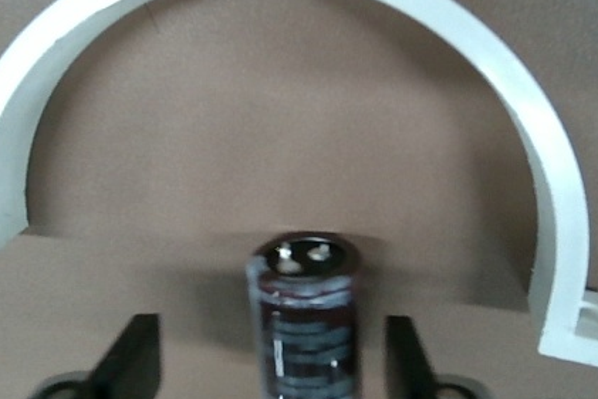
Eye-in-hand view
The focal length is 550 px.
Operator: Relative to the hand, does the white pipe clamp located at (x=590, y=328) fall on the left or right?
Robot: right
Operator: What vertical jog, in the end effector's frame, puts the fingertips in line with the electrolytic capacitor located at (x=303, y=273)? Use metres.
Robot: up 0.033 m
Operator: How far above or below the gripper's pointing line does the white pipe clamp located at (x=590, y=328) sit in the in-hand camera? Use metres.
Robot: up 0.019 m
